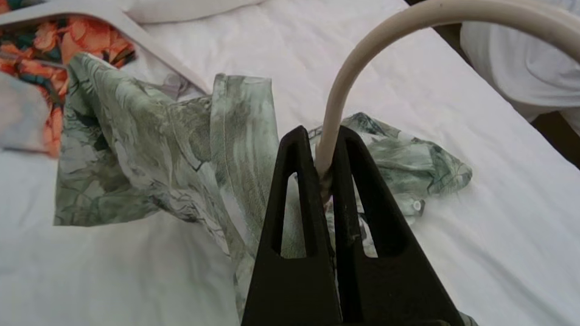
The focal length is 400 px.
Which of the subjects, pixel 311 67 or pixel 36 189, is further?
pixel 311 67

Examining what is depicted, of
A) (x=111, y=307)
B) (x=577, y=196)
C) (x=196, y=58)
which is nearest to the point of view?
(x=111, y=307)

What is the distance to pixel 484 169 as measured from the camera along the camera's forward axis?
576mm

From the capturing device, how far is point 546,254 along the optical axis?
49.6 cm

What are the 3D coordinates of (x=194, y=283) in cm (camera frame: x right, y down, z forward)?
(-10.9, 13.7, 44.8)

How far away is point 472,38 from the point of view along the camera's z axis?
1157 millimetres

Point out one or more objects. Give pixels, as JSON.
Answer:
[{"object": "cream wire hanger", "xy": [504, 11]}, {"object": "thick white hanger", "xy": [77, 8]}]

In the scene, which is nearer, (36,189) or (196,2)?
(36,189)

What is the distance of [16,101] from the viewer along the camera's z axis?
57.1cm

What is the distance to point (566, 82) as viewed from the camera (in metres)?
0.98

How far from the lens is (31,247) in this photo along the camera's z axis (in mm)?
459

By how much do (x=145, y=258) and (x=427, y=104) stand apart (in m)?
0.49

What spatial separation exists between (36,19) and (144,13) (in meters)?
0.17

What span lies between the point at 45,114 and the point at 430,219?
56.0cm

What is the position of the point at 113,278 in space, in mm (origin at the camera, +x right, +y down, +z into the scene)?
(-200, 130, 443)

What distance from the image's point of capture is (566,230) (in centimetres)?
52.2

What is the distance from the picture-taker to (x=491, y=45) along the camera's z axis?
1.09 meters

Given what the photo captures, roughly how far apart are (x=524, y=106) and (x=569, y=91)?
0.366 feet
